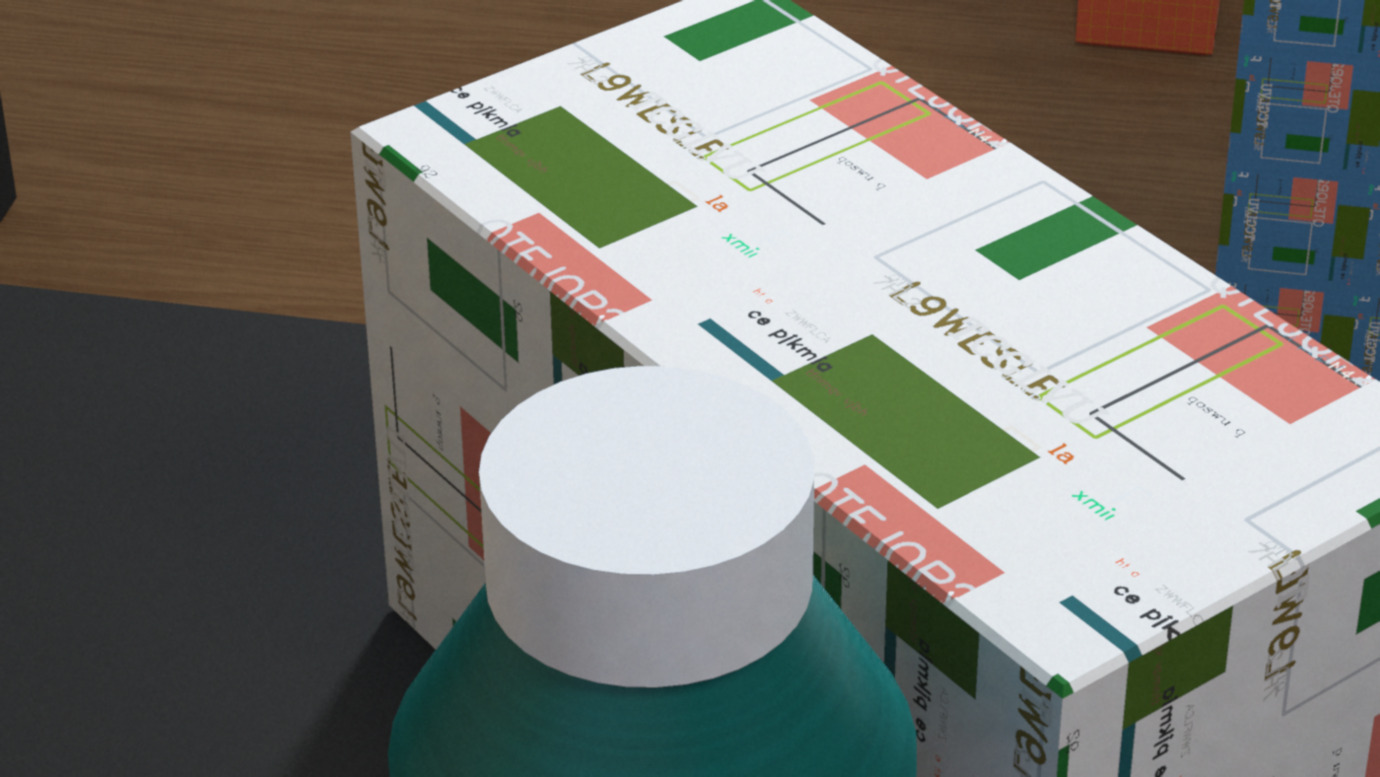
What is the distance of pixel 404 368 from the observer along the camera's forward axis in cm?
41.9

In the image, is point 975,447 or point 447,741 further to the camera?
point 975,447

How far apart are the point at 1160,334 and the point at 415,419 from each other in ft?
0.333

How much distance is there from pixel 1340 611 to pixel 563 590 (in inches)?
3.85

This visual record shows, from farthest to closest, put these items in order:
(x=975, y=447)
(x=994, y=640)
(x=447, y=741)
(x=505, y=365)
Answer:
(x=505, y=365)
(x=975, y=447)
(x=994, y=640)
(x=447, y=741)

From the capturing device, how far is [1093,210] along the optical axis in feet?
1.280

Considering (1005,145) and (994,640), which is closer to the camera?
(994,640)

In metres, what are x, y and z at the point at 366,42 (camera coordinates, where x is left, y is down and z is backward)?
(0.190, -0.202, -1.963)

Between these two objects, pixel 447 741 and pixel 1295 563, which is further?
pixel 1295 563

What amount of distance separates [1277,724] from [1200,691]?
0.056 feet

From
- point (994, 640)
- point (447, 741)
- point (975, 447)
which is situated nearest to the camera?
point (447, 741)

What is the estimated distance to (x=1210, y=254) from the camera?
178.2 cm

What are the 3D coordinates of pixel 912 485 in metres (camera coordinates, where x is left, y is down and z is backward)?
(-0.023, 0.010, -0.349)

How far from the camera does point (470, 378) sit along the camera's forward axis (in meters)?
0.405

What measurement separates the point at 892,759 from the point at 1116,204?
1529 mm

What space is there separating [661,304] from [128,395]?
14.0 centimetres

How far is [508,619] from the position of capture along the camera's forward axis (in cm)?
29.9

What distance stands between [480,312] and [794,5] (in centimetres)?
6.4

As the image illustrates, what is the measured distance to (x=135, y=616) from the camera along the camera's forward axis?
1.482ft

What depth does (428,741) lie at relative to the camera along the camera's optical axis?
311 millimetres

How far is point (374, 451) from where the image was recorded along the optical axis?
0.480 meters

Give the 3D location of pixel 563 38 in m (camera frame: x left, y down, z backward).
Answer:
(0.074, -0.205, -1.965)

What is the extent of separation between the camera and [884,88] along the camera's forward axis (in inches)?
16.22
